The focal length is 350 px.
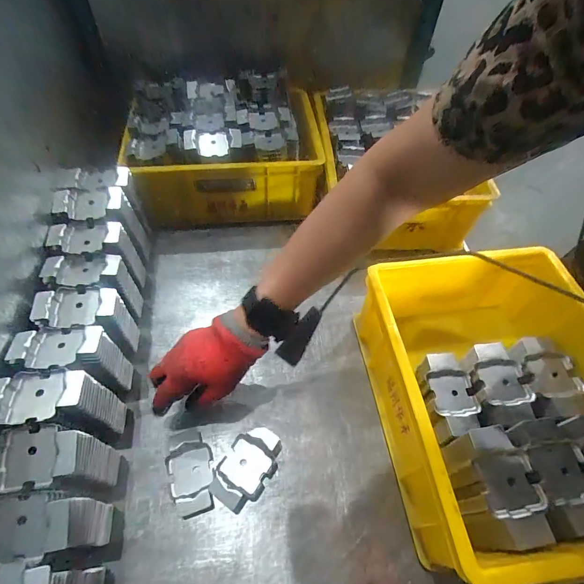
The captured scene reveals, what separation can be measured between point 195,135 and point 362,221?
36.7 cm

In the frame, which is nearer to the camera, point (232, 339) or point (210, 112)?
point (232, 339)

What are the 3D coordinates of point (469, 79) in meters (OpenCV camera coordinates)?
(0.115, -0.137, 0.234)

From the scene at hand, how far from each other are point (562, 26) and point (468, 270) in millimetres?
329

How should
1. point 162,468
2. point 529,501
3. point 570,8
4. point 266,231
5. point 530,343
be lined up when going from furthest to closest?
1. point 266,231
2. point 530,343
3. point 162,468
4. point 529,501
5. point 570,8

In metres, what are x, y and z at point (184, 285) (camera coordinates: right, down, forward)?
(-0.178, -0.010, 0.580)

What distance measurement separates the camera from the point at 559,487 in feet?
1.137

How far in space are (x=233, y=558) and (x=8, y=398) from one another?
11.10 inches

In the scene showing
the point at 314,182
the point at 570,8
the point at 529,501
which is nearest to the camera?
the point at 570,8

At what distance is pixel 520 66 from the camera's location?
0.207 meters

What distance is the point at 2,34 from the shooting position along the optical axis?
468 mm

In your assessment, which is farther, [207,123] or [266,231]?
[266,231]

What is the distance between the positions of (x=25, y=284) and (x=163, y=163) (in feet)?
0.865

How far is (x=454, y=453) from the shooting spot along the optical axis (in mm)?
398

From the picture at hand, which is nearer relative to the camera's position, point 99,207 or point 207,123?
point 99,207

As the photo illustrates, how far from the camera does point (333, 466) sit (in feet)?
1.411

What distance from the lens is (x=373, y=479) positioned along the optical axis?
0.422 m

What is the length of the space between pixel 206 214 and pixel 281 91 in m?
0.273

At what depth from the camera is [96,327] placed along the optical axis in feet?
1.279

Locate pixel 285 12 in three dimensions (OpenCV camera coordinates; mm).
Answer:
(-13, -517, 671)

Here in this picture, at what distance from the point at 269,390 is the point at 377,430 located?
15.2cm

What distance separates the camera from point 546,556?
0.297 m

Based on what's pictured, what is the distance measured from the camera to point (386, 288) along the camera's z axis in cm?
48.2
